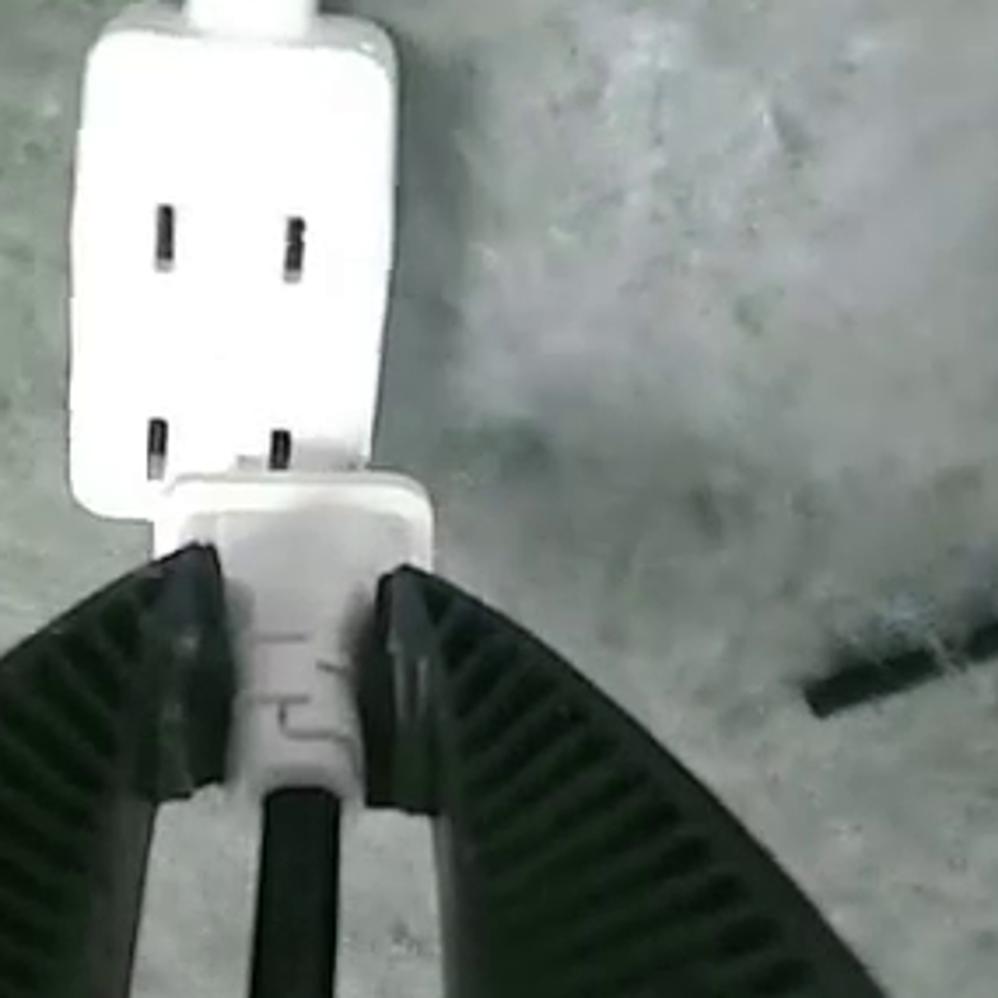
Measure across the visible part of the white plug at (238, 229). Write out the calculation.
True span ≈ 3.0 cm
Opposite edges: (71, 224), (390, 234)
Span in the image = sqrt((390 - 71)^2 + (234 - 224)^2) = 319 px
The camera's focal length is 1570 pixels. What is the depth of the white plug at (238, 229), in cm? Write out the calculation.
Distance = focal length * true span / span in the image = 1570 * 3.0 / 319 = 14.8 cm
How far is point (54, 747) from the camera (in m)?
0.104
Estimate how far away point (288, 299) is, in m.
0.144
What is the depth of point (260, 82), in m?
0.143
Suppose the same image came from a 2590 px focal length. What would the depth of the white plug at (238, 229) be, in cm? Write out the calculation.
Distance = focal length * true span / span in the image = 2590 * 3.0 / 319 = 24.4 cm
